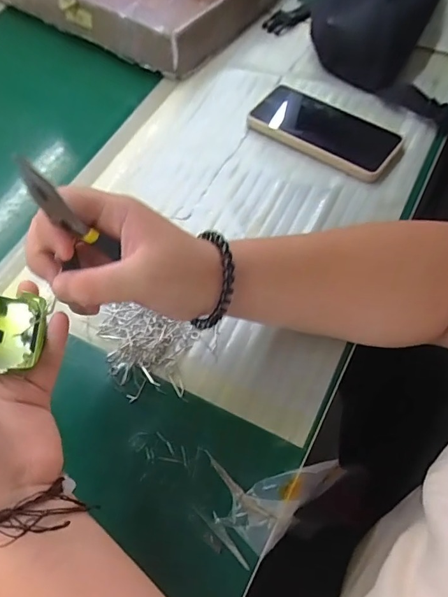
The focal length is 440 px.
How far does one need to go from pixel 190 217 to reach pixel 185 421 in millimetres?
222

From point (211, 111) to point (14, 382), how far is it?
413mm

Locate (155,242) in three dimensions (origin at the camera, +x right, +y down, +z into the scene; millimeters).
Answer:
(-44, -32, 280)

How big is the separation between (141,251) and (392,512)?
350mm

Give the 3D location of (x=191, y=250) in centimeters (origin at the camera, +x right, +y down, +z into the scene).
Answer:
(-2.3, -2.8, 29.6)

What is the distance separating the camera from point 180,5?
694mm

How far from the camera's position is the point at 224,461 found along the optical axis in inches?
13.28

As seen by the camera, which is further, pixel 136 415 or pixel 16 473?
pixel 136 415

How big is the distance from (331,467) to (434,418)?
0.410 ft

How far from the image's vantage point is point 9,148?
2.792 ft

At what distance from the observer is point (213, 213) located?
48.0cm

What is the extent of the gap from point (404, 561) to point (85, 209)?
30.8 cm

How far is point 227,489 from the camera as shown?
0.320 m

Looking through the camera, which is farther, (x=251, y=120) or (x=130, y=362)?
(x=251, y=120)

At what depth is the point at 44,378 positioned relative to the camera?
27.8 centimetres

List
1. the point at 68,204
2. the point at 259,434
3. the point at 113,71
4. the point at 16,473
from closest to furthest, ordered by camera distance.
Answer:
the point at 16,473, the point at 68,204, the point at 259,434, the point at 113,71

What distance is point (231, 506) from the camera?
313 millimetres

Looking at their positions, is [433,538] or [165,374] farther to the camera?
[165,374]

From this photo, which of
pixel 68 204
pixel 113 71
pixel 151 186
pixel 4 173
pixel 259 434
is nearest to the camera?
pixel 68 204

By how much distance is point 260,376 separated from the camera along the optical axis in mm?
374

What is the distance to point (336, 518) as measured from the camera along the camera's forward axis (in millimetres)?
417

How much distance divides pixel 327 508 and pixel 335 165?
0.357m

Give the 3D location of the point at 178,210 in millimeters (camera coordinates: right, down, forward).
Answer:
(-52, -88, 490)
